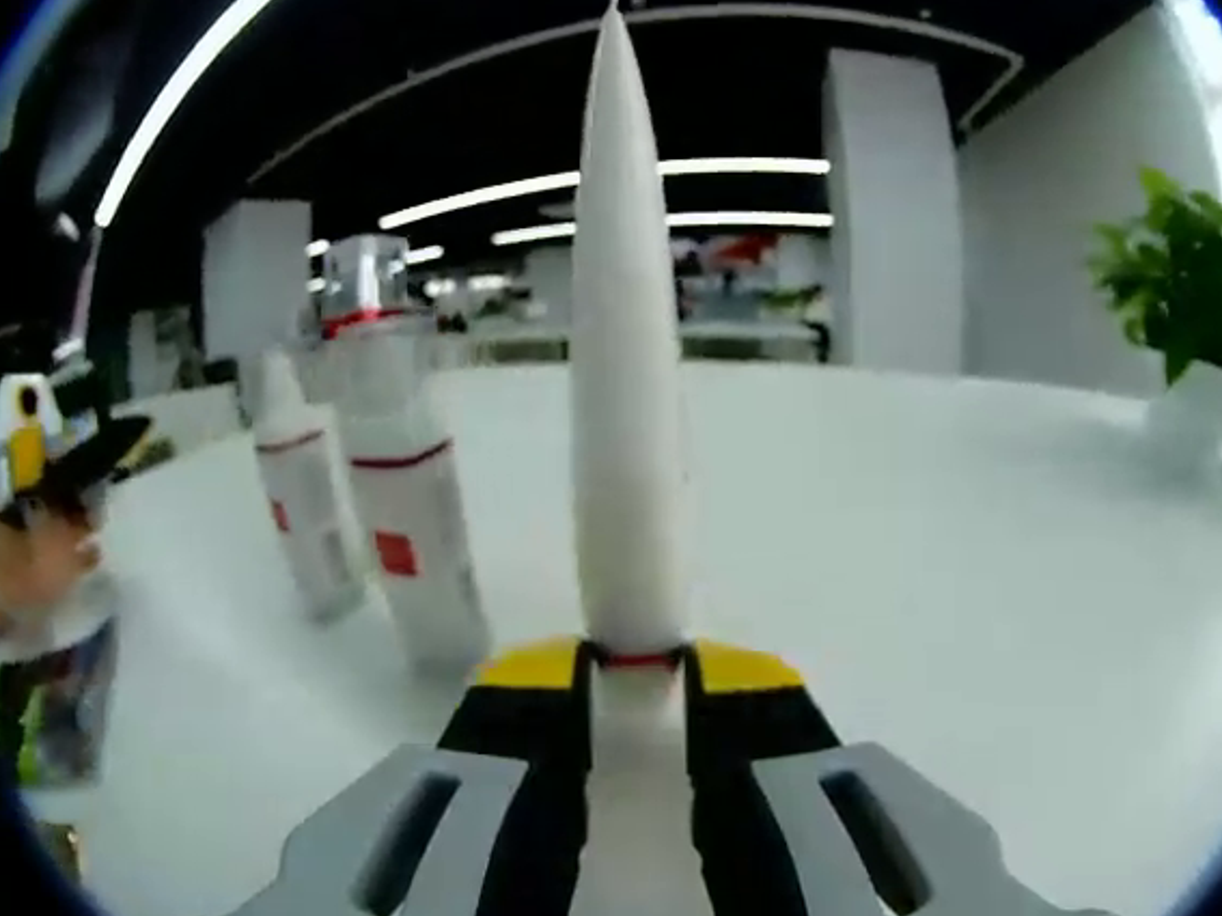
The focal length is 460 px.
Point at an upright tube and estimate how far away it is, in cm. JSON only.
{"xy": [626, 315], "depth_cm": 8.8}
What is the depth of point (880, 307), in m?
2.252
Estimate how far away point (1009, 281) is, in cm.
231.9
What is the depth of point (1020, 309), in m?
2.221
